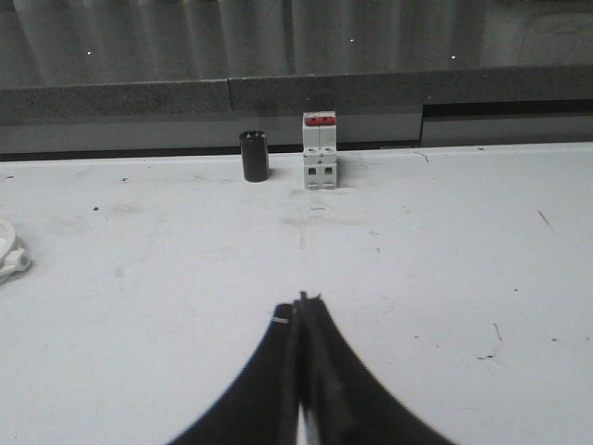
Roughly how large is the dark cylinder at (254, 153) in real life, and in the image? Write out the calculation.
True size ≈ 5.7 cm
Edge pixels: (252, 131), (257, 182)
Apparent size = √((257 − 252)² + (182 − 131)²) = 51 px
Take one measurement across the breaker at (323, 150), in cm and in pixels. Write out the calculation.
True size ≈ 3.5 cm
Edge pixels: (303, 150), (336, 150)
Apparent size = 336 − 303 = 33 px
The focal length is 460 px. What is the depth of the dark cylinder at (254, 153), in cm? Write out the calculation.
Distance = focal length × true size ÷ apparent size = 460 × 5.7 ÷ 51 = 51.4 cm
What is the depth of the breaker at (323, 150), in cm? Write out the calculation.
Distance = focal length × true size ÷ apparent size = 460 × 3.5 ÷ 33 = 48.8 cm
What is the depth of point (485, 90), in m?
0.510
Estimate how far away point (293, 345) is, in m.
0.089
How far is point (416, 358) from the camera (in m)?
0.300
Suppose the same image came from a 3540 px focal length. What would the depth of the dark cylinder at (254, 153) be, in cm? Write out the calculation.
Distance = focal length × true size ÷ apparent size = 3540 × 5.7 ÷ 51 = 395.6 cm
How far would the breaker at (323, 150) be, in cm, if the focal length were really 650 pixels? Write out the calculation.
Distance = focal length × true size ÷ apparent size = 650 × 3.5 ÷ 33 = 68.9 cm
